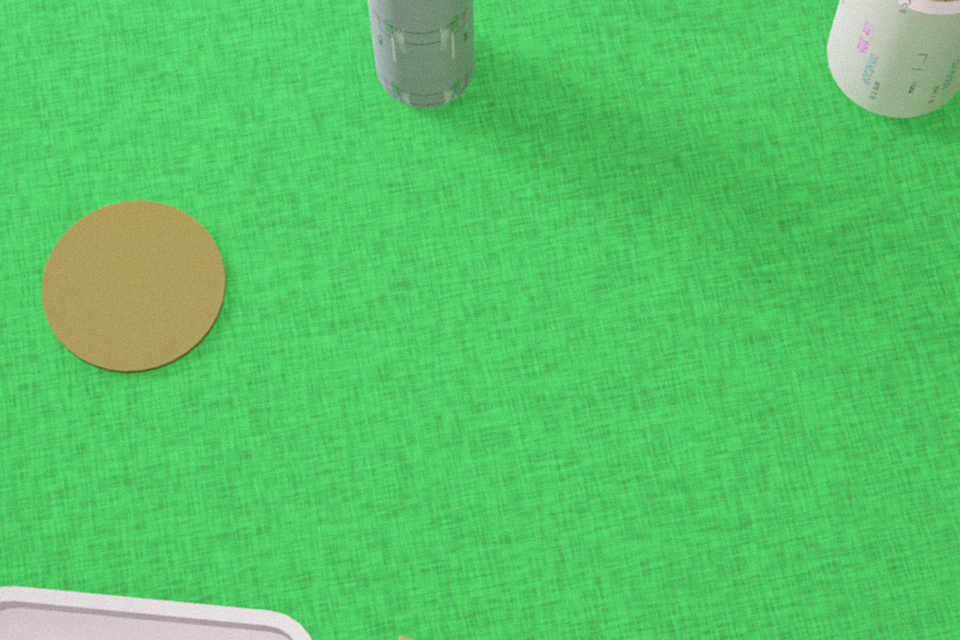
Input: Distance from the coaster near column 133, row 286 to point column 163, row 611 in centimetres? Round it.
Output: around 18 cm
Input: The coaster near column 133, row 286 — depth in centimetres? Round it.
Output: around 110 cm
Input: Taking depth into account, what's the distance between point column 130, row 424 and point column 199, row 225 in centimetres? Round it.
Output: around 11 cm
